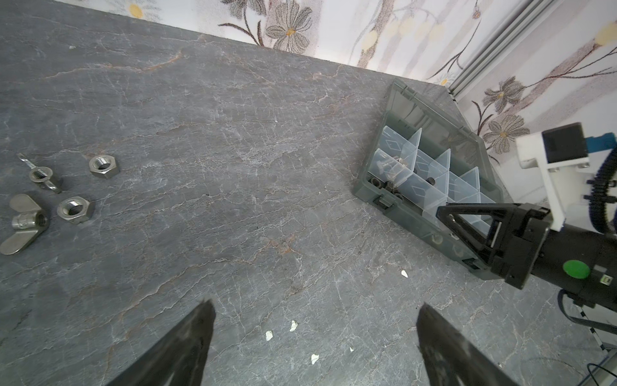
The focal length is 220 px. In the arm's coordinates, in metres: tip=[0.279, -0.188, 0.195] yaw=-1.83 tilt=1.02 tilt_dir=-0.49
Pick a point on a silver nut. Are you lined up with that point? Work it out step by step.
Silver nut: pixel (76, 209)
Where the gripper would land if lowered vertically: (254, 319)
Offset right in the image: about -0.203 m
Offset up in the image: about 0.097 m
Image right, in the arm's axes = (cos(yaw), sin(yaw)) = (cos(-1.83), sin(-1.83)) = (-0.256, -0.967)
Image up, in the arm's axes = (-sin(yaw), cos(yaw)) = (0.967, -0.256)
Move = offset right * image right + offset up * image up = -0.203 * (-0.256, -0.967) + 0.097 * (0.967, -0.256) = (0.146, 0.171) m
New position = tip + move = (0.279, -0.188) + (0.146, 0.171) = (0.425, -0.017) m
Length of the move = sqrt(0.146^2 + 0.171^2) = 0.225 m
Lined up (within 0.02 m)? 0.225 >= 0.02, so no
